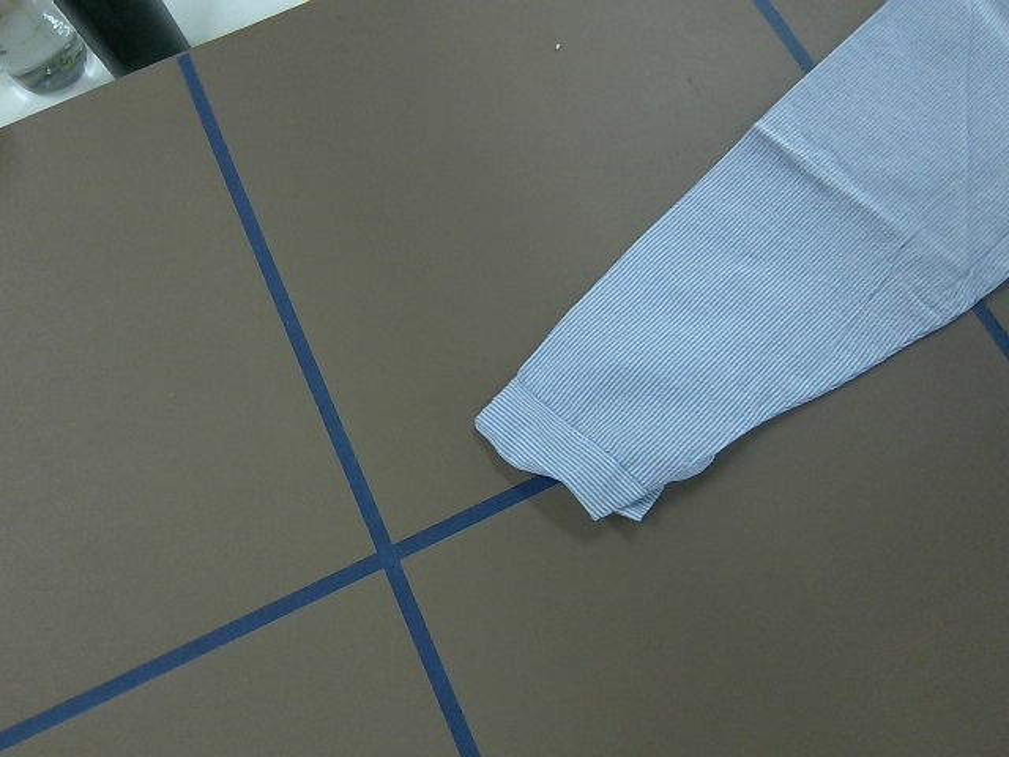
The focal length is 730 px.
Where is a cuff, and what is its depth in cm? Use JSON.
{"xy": [524, 429], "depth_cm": 44.3}
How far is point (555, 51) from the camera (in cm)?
53.1
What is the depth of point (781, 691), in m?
0.405
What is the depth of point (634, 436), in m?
0.438
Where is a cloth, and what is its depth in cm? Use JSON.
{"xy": [848, 227], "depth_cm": 48.2}
